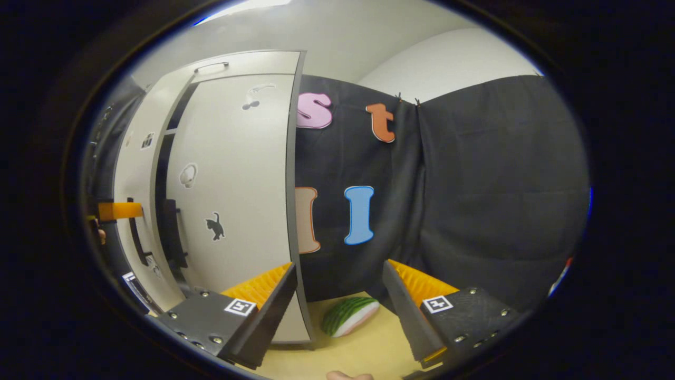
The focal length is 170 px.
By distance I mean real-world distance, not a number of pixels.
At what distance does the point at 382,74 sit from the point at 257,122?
5.891 feet

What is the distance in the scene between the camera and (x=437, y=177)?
0.826 meters

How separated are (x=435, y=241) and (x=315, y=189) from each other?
712mm

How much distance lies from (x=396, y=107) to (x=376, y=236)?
2.851 ft

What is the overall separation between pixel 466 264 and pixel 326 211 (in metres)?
0.770

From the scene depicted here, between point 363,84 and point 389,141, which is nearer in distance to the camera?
point 389,141

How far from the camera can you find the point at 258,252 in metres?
0.267

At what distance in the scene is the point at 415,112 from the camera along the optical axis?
934 mm

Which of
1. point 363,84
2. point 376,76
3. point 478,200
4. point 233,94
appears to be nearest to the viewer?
point 233,94

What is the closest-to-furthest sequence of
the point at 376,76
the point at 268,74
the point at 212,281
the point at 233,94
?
1. the point at 212,281
2. the point at 233,94
3. the point at 268,74
4. the point at 376,76

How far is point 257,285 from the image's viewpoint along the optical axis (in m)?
0.096

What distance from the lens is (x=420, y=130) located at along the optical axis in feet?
3.024

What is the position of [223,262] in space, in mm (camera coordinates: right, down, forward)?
(-213, 143, 239)

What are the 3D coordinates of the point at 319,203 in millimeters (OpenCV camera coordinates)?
(-82, 48, 718)

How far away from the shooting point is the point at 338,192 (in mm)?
744

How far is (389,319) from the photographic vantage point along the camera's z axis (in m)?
0.544

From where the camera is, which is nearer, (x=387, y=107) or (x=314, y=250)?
(x=314, y=250)

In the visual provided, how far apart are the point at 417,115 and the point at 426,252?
976mm

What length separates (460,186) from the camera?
69.9 cm

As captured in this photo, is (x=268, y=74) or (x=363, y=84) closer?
(x=268, y=74)

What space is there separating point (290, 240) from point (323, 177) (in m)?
0.465

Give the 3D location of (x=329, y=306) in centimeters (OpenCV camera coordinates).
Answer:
(-4.6, 64.1, 68.1)

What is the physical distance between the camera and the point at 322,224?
2.385 feet
